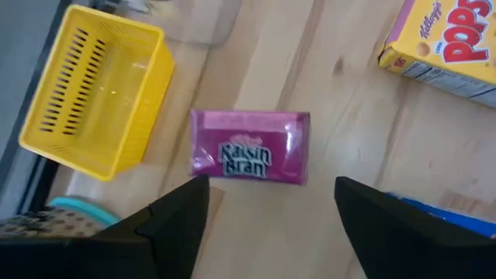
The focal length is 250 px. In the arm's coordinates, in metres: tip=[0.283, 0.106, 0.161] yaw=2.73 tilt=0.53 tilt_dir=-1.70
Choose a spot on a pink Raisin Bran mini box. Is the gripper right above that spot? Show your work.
Pink Raisin Bran mini box: at (251, 147)
Spot straight below the gripper: (277, 185)
Error right in the image ≈ -0.015 m
Error up in the image ≈ 0.021 m
Image right, in the arm's axes = (cos(yaw), sin(yaw)) = (cos(2.73), sin(2.73)) = (-0.916, 0.400)
Image up, in the arm's axes = (-sin(yaw), cos(yaw)) = (-0.400, -0.916)
Move = error right × image right + error up × image up = -0.015 × (-0.916, 0.400) + 0.021 × (-0.400, -0.916) = (0.005, -0.025) m
Target = tip + move = (0.283, 0.106) + (0.005, -0.025) = (0.288, 0.081) m
Length of the move = √(0.005² + (-0.025)²) = 0.025 m
Lined up (within 0.02 m)? 0.025 ≥ 0.02, so no
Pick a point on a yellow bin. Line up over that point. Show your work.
Yellow bin: at (93, 88)
Spot straight below the gripper: (277, 185)
Error right in the image ≈ -0.222 m
Error up in the image ≈ 0.111 m
Image right, in the arm's axes = (cos(yaw), sin(yaw)) = (cos(2.73), sin(2.73)) = (-0.916, 0.400)
Image up, in the arm's axes = (-sin(yaw), cos(yaw)) = (-0.400, -0.916)
Move = error right × image right + error up × image up = -0.222 × (-0.916, 0.400) + 0.111 × (-0.400, -0.916) = (0.159, -0.190) m
Target = tip + move = (0.283, 0.106) + (0.159, -0.190) = (0.442, -0.084) m
Length of the move = √(0.159² + (-0.190)²) = 0.248 m
Lined up before moving (within 0.02 m)? 0.248 ≥ 0.02, so no
